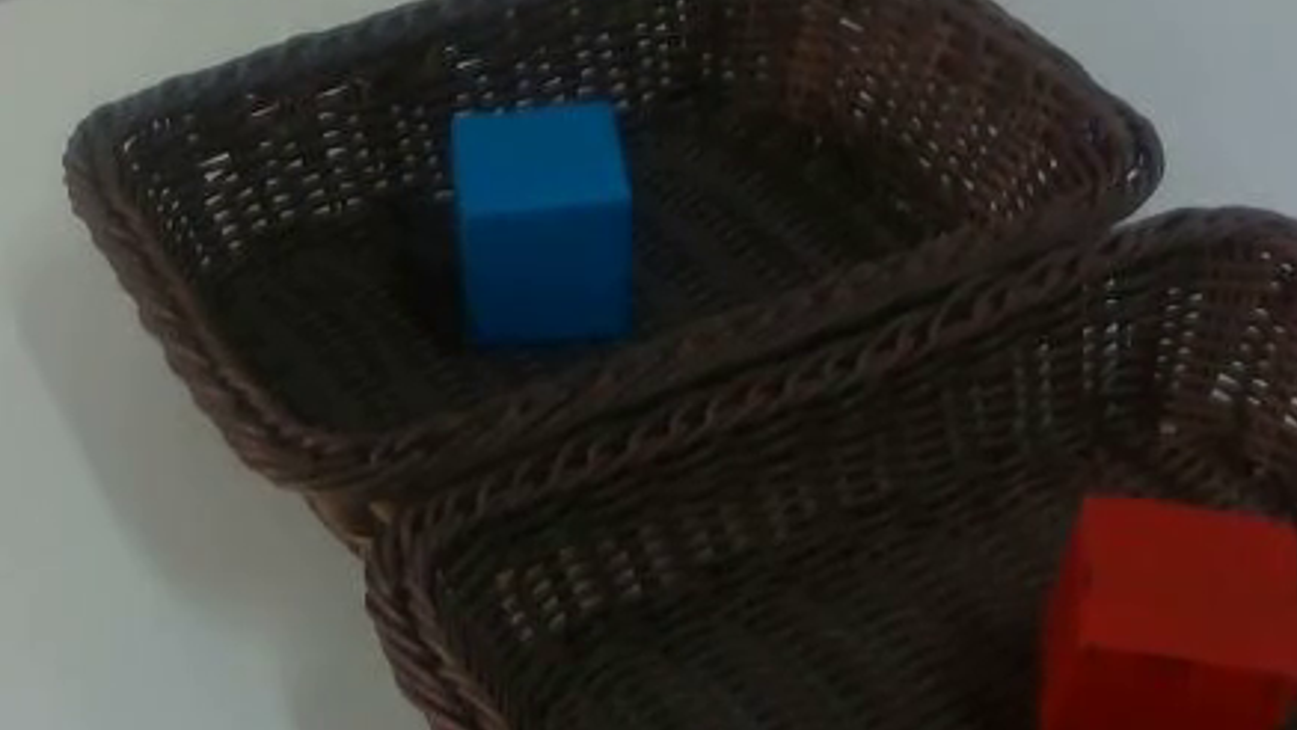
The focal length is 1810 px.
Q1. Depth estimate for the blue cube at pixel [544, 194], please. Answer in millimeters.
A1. Somewhere near 529 mm.

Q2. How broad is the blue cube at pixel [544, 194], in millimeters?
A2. About 50 mm.

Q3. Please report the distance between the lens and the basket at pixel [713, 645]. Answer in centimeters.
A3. Its depth is about 49.1 cm.

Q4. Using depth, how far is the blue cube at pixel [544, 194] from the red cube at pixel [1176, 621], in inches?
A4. Estimated: 8.4 in.

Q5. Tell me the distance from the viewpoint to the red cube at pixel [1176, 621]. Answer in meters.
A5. 0.427 m, roughly.

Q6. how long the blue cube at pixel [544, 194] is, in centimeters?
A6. It measures roughly 7.1 cm.

